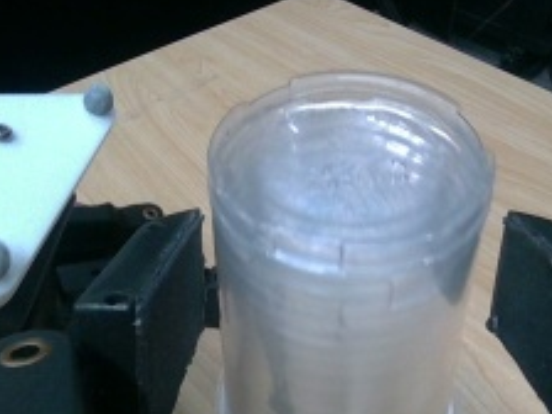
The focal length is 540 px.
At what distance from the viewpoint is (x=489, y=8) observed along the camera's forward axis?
1421mm

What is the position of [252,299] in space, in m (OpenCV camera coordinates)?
(-0.004, 0.016, 0.095)

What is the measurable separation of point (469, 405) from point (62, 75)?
1.059m

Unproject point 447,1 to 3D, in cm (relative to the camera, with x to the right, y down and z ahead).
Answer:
(46.5, -55.6, 144.8)

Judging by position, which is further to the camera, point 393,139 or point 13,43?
point 13,43

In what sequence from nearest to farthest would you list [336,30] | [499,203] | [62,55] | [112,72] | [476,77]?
[499,203]
[476,77]
[112,72]
[336,30]
[62,55]

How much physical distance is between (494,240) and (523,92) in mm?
177

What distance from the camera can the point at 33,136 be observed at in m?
0.111

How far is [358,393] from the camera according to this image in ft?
0.342

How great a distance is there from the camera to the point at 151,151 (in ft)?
1.327

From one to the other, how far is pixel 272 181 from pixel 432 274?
0.101ft

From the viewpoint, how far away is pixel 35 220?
0.097m

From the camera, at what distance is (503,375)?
25.9 cm

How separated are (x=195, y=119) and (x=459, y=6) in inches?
49.60

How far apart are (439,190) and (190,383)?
221 mm

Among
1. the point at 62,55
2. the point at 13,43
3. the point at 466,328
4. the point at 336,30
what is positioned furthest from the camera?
the point at 62,55

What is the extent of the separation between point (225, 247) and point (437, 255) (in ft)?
0.101

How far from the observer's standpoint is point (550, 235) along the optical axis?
0.085m

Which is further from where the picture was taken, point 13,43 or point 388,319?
point 13,43

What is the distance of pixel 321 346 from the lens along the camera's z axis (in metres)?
0.096

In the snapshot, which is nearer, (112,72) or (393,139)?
(393,139)

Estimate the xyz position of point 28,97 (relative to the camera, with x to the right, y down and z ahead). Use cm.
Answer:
(-5.4, -2.4, 11.9)

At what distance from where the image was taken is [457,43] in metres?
1.530
